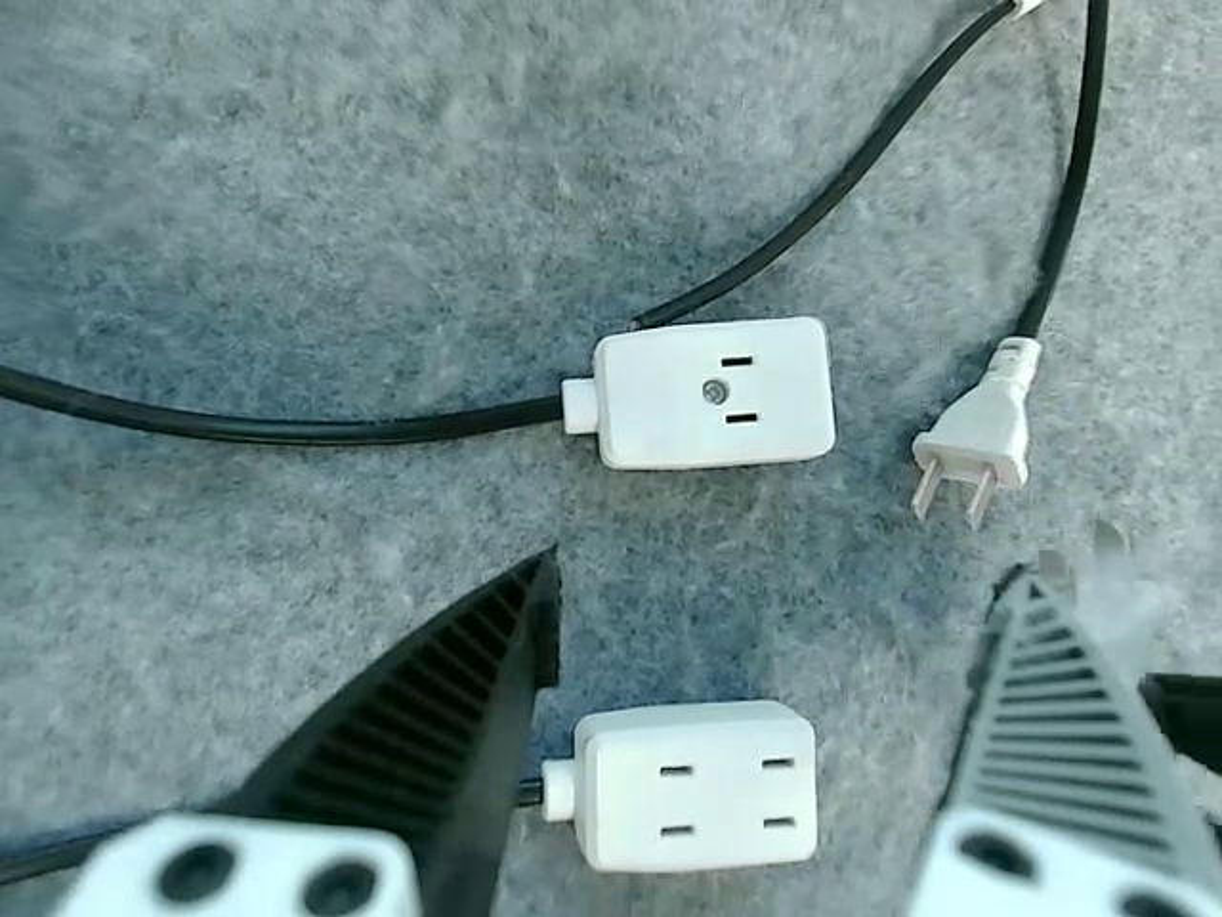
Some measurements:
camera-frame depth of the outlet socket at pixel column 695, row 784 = 173 mm
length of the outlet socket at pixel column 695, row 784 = 57 mm
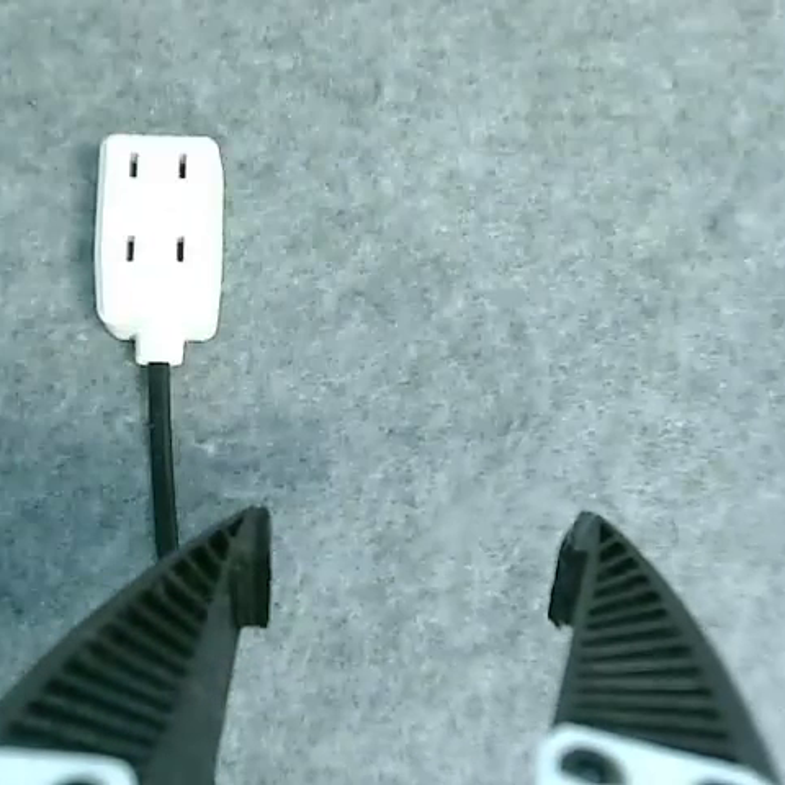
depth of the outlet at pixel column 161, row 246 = 177 mm
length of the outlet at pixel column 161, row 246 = 55 mm
